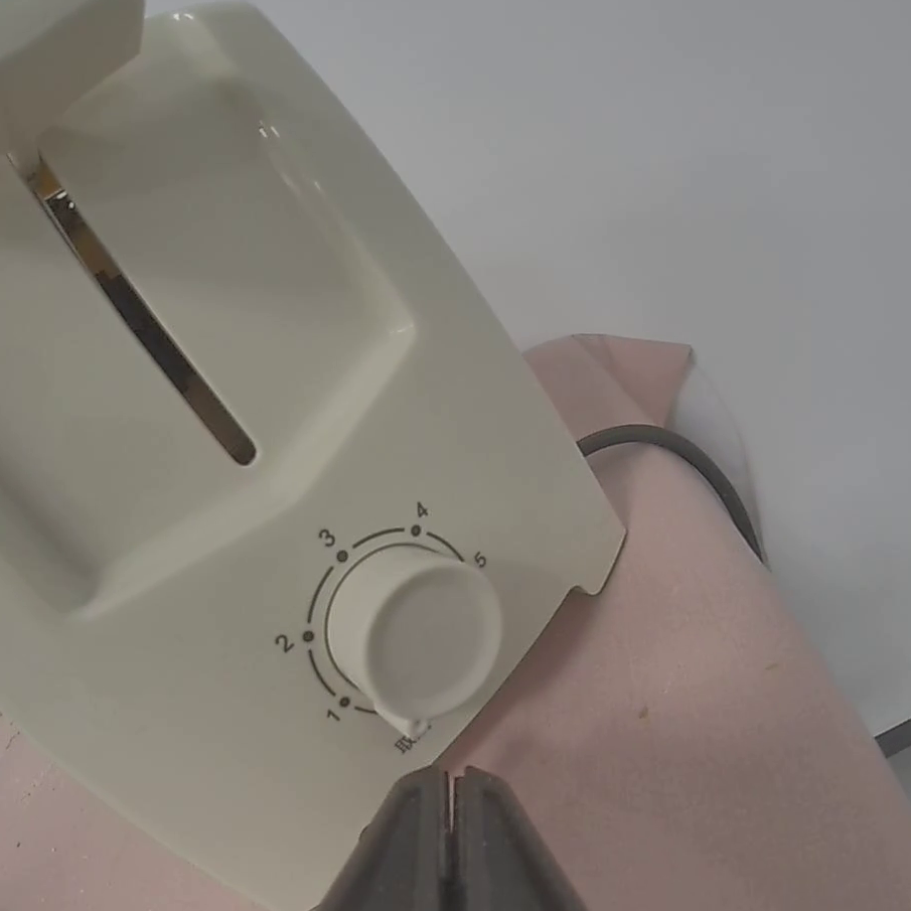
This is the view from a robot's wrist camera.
How wide does the dial measure (centimeters)?
Roughly 2.8 centimetres
Along the viewing direction, how far away is the dial (centimeters)?
Roughly 8.5 centimetres
